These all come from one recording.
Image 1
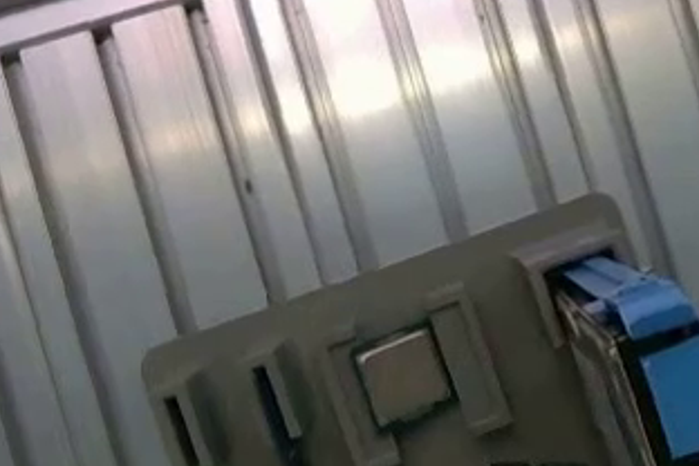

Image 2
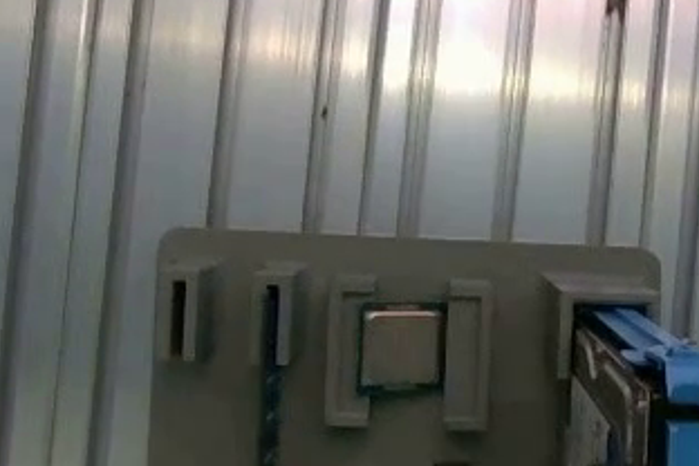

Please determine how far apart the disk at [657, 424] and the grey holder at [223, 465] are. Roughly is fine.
Around 21 cm.
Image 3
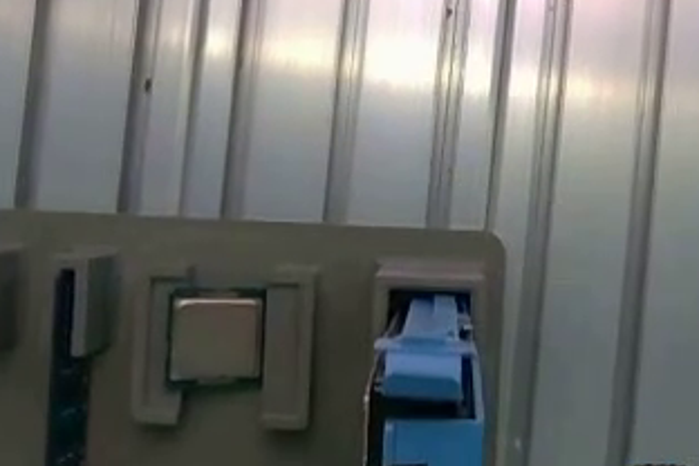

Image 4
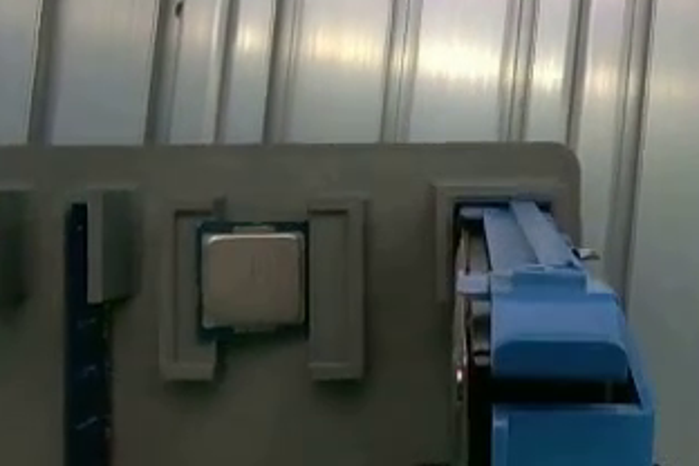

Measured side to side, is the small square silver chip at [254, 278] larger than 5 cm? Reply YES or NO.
NO
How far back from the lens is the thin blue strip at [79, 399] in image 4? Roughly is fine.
27 cm or so.
